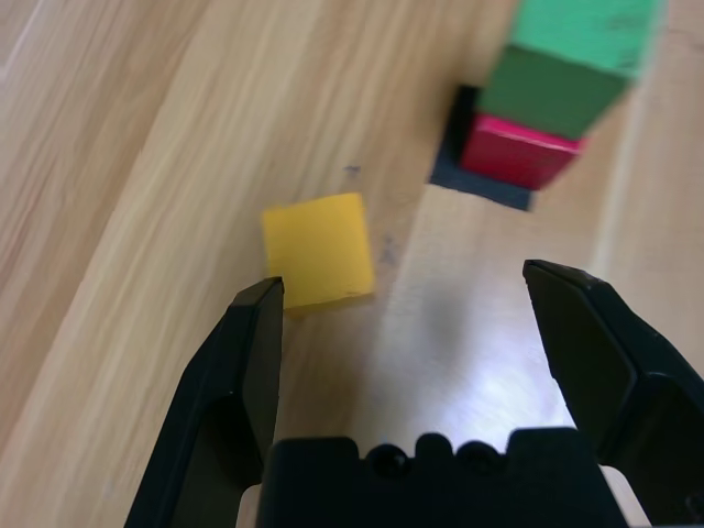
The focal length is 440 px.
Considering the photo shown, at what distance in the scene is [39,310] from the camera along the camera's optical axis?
0.193 metres

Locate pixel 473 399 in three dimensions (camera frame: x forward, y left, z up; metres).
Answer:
(0.181, -0.050, -0.056)

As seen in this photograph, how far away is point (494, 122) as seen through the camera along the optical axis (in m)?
0.164

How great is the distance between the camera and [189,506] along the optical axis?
0.211 feet

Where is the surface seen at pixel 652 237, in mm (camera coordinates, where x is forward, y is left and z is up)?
(192, -133, 13)

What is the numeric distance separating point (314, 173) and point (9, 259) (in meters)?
0.144

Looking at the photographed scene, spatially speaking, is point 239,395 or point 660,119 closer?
point 239,395

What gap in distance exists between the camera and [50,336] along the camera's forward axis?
191 mm

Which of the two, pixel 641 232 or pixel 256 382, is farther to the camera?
pixel 641 232

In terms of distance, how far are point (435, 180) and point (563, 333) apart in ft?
0.377

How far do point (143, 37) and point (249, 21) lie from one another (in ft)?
0.181

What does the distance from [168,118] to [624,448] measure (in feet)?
0.727

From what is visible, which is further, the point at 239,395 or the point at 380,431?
the point at 380,431

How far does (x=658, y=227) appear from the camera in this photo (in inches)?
7.61

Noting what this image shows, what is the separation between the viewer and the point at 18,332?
0.627 feet

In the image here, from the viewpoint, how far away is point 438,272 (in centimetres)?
19.3

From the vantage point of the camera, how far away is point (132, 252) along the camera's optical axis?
19.9 centimetres

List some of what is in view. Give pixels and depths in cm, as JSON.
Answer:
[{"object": "yellow block", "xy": [317, 249], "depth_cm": 15.9}]
